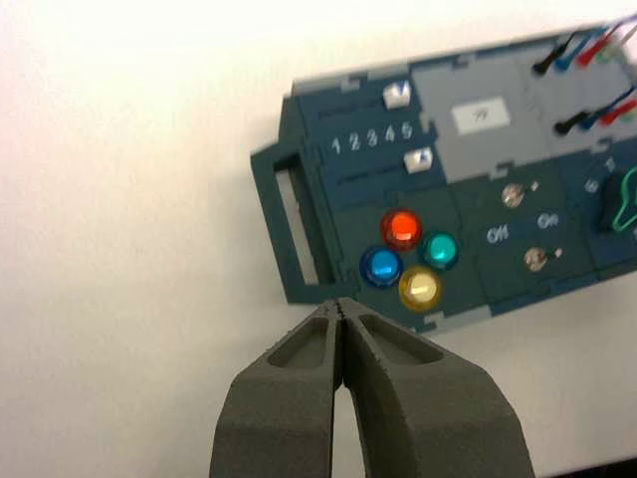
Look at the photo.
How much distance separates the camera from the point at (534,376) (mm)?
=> about 410 mm
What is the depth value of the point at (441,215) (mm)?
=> about 339 mm
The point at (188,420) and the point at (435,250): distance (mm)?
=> about 248 mm
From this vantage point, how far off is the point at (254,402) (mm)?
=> about 74 mm
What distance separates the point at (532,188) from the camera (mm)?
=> about 358 mm
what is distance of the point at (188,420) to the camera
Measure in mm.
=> about 361 mm
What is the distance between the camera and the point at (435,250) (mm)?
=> about 320 mm
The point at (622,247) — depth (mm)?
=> about 360 mm
